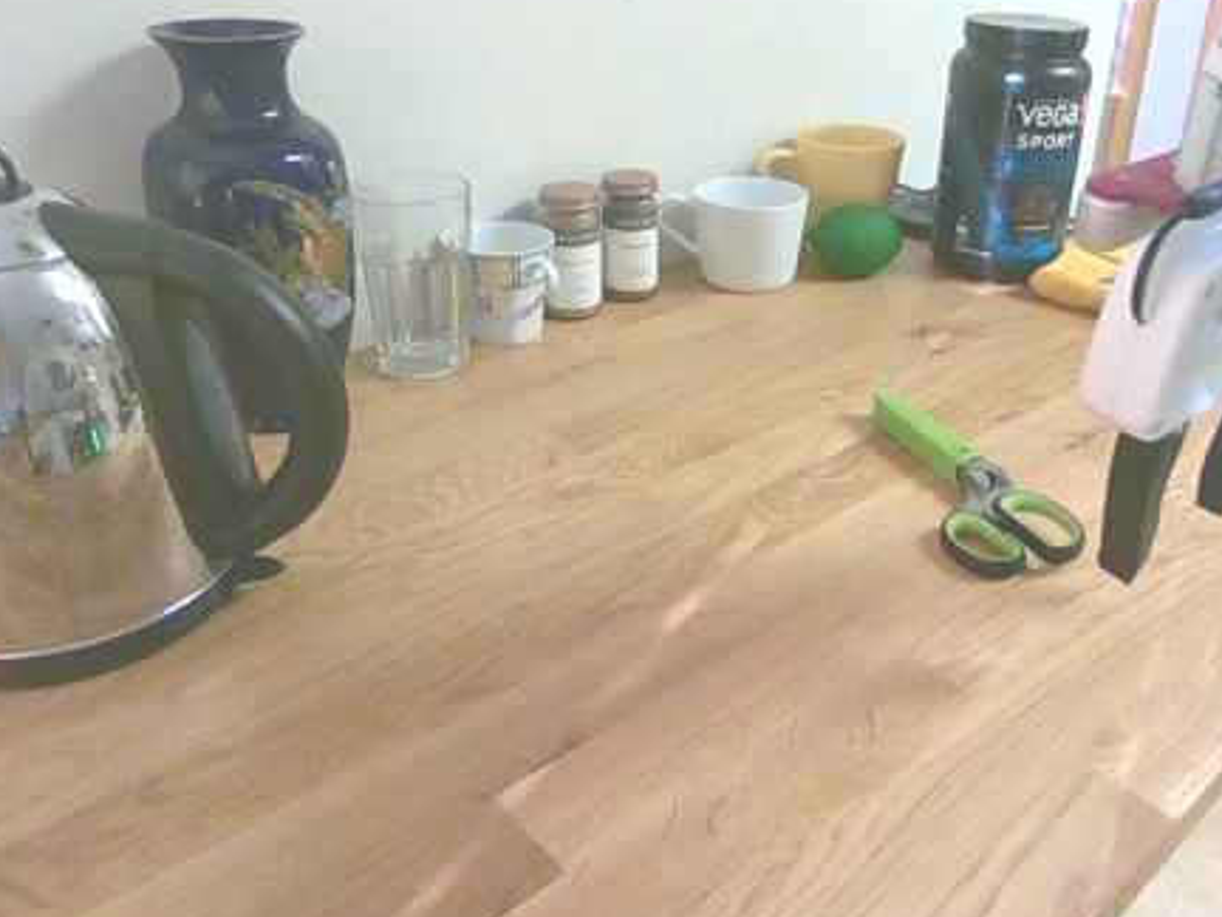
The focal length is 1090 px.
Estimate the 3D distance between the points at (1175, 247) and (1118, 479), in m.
0.130
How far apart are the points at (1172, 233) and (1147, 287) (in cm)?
2.1
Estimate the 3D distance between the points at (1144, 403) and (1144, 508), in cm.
8.8
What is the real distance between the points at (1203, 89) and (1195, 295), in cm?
9.6
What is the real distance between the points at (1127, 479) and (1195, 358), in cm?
8.5
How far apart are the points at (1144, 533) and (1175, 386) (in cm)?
10.1
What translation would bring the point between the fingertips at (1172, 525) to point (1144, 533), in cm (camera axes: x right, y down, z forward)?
-3.1, -0.3, -4.8
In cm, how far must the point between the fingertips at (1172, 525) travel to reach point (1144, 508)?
6.6
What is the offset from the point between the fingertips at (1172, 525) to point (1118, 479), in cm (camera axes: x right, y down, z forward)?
-4.3, -2.8, -5.0
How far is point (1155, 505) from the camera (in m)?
0.478
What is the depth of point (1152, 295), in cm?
40.3
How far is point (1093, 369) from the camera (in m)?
0.429
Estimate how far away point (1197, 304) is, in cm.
39.9
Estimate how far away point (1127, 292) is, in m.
0.413
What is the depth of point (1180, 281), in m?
0.398
